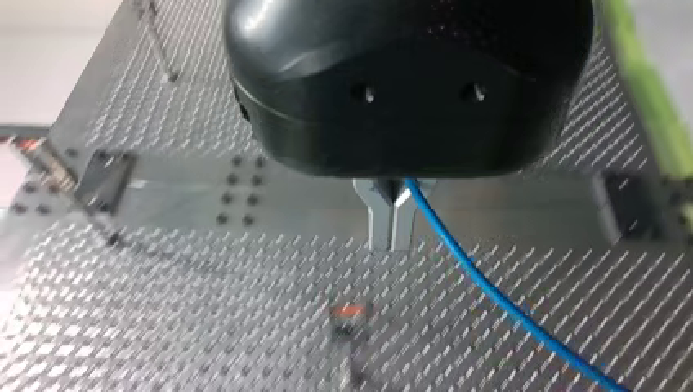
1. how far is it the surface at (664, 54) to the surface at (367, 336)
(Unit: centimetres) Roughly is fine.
63
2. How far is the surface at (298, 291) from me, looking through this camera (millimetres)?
521
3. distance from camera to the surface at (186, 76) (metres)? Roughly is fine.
0.72
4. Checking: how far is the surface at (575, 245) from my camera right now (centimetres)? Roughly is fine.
55
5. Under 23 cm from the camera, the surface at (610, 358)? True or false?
False.
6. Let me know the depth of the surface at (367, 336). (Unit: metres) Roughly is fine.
0.49
